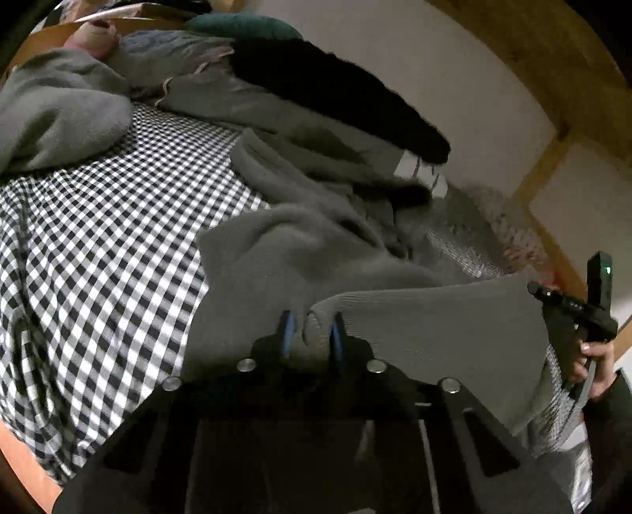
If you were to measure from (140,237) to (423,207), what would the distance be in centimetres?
38.0

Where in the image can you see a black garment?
(336, 87)

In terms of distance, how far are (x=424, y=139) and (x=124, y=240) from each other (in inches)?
24.07

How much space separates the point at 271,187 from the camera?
26.8 cm

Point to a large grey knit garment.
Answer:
(300, 253)

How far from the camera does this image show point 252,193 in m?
0.279

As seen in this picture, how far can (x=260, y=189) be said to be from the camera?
276mm

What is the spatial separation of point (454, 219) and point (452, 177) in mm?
699

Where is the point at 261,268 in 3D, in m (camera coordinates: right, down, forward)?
(-0.034, 0.002, 0.154)

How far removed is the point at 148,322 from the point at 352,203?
274mm

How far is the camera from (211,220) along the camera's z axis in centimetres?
22.2

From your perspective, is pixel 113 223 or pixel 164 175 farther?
pixel 164 175

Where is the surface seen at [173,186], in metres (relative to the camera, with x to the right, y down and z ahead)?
(-0.157, -0.087, 0.231)

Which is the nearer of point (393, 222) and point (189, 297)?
point (189, 297)

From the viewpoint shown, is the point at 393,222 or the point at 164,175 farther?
the point at 393,222

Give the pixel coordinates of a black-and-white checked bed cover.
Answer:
(103, 237)

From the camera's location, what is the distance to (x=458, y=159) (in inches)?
43.08

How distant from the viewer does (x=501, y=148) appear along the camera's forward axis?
0.987 meters

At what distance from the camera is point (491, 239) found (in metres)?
0.772

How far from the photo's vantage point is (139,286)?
143 mm
